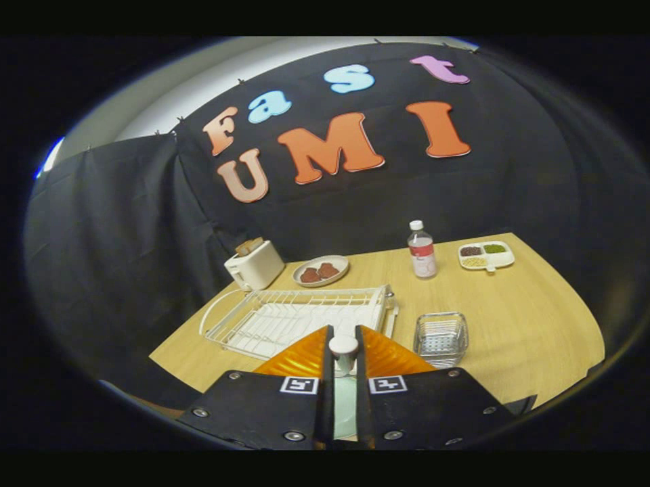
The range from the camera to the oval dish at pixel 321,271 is seventy-five centimetres.
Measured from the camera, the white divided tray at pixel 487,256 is forty-nine centimetres away.
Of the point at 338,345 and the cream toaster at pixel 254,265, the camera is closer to the point at 338,345.
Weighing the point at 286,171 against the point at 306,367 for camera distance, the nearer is the point at 306,367.
